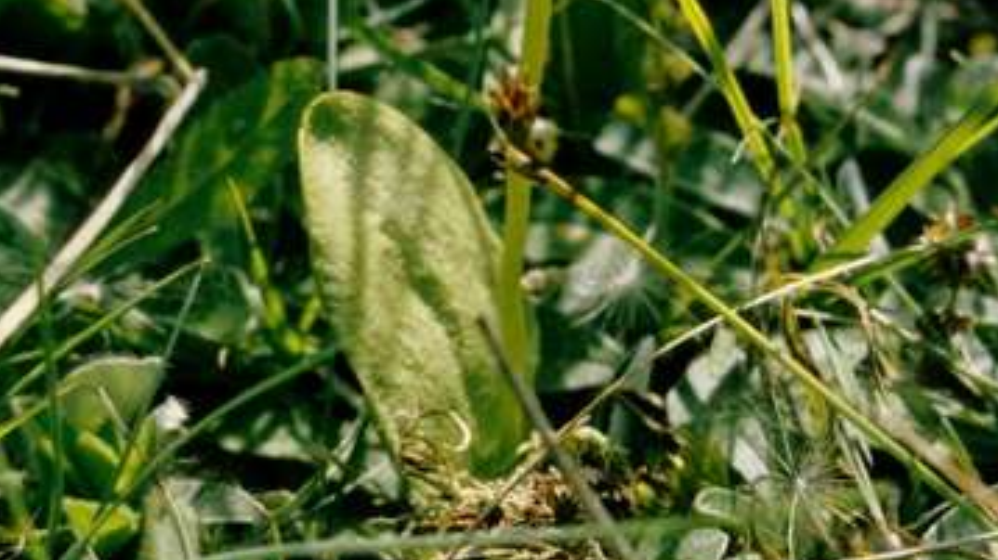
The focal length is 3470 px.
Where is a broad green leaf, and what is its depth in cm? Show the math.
Location: (408, 282)
Edges: (344, 93), (469, 469)
Span in the image = sqrt((469 - 344)**2 + (469 - 93)**2) = 396 px
Real span ~ 4.3 cm
Depth = focal length * real span / span in the image = 3470 * 4.3 / 396 = 37.7 cm
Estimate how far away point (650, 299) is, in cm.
39.6
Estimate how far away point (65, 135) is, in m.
0.424
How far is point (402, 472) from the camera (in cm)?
36.9
